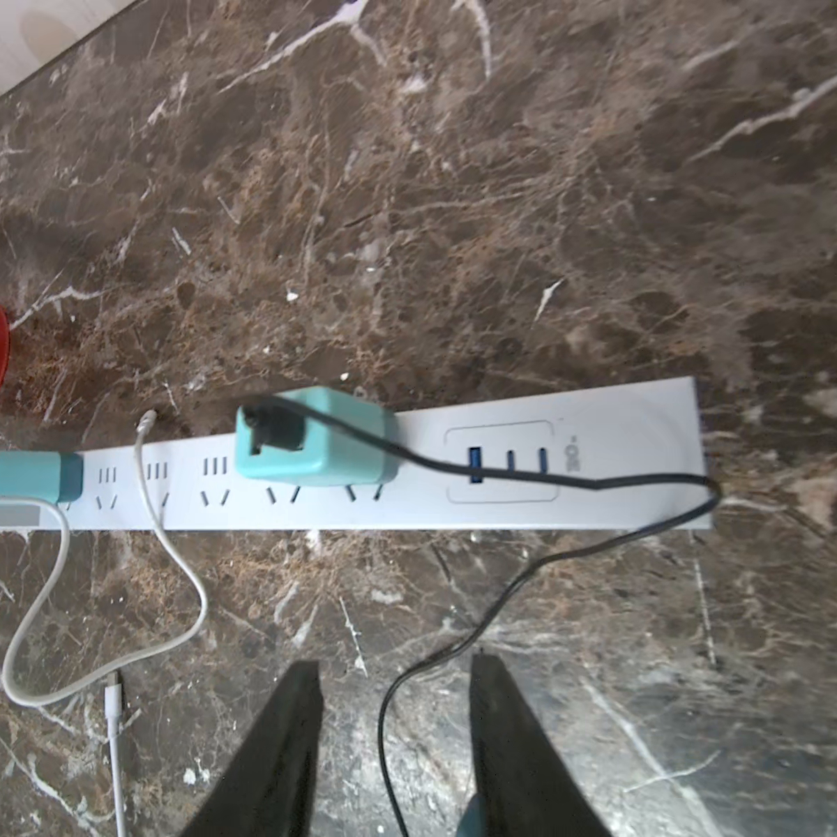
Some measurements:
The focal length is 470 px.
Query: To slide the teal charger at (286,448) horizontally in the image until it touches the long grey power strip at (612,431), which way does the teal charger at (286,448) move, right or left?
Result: Right
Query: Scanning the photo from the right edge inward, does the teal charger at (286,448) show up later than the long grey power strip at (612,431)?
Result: Yes
